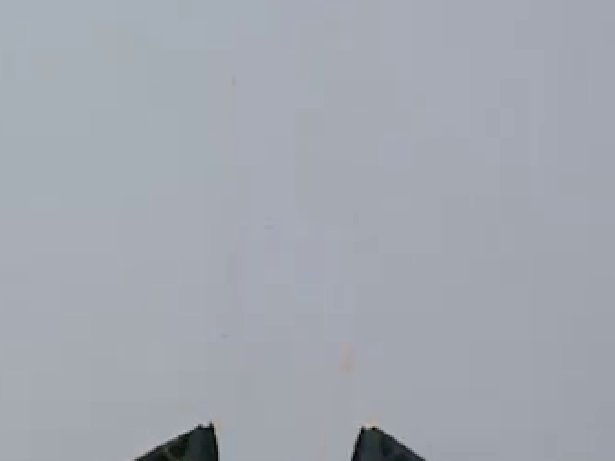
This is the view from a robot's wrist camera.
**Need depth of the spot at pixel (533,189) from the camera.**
31.0 cm

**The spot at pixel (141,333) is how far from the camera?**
36.7 cm

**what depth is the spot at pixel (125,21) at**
32.9 cm

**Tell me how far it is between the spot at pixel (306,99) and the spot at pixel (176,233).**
8.0 cm

